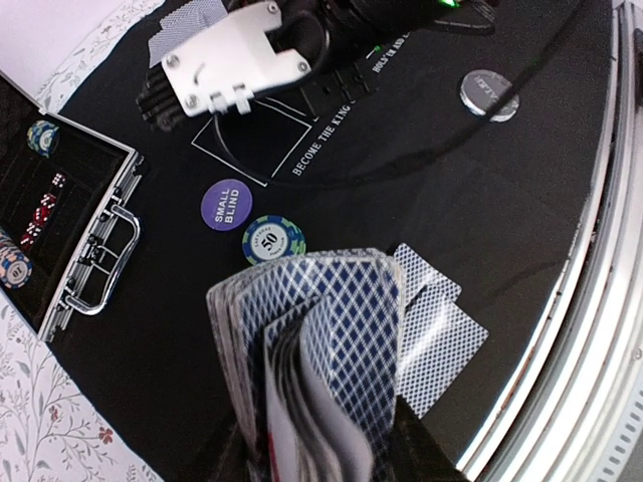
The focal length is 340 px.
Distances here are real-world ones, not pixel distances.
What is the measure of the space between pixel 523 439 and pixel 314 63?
304 mm

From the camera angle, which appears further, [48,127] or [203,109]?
[48,127]

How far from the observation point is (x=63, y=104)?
0.36 meters

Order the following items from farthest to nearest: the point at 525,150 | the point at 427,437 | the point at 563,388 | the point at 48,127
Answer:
the point at 48,127 > the point at 525,150 > the point at 563,388 > the point at 427,437

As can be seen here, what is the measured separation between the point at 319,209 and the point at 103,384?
25.1cm

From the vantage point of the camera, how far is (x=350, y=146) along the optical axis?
287 millimetres

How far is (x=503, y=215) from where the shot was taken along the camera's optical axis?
255 mm

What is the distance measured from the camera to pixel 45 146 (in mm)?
304

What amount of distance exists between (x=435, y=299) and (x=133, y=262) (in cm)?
25.8

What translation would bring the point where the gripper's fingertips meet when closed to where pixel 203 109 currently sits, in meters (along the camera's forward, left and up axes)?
(0.065, 0.059, 0.116)

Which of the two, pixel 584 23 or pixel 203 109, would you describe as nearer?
pixel 203 109

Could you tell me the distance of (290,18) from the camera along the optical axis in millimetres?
158

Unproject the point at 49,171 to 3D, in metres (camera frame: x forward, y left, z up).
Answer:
(0.308, 0.313, 0.076)

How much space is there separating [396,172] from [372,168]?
0.067ft

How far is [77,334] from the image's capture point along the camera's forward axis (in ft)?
0.87

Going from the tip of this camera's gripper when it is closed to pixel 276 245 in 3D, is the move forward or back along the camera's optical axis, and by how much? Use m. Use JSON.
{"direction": "forward", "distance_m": 0.144}

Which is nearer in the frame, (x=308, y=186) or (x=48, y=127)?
(x=308, y=186)

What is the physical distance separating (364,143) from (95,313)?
0.956ft

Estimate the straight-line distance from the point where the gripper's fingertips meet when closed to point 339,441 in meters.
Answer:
0.03

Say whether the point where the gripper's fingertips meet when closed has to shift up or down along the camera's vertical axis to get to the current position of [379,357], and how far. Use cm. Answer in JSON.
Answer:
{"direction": "up", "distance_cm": 2.4}

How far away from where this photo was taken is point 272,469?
0.210ft

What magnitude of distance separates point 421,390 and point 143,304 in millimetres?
236

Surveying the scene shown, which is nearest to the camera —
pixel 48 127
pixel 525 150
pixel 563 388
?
pixel 563 388

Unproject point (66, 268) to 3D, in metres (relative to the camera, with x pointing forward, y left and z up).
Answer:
(0.249, 0.226, -0.029)

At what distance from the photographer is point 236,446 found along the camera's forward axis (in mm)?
66

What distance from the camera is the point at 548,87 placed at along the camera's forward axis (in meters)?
0.29

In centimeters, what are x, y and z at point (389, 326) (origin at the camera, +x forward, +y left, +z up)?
(7.4, -1.6, -2.0)
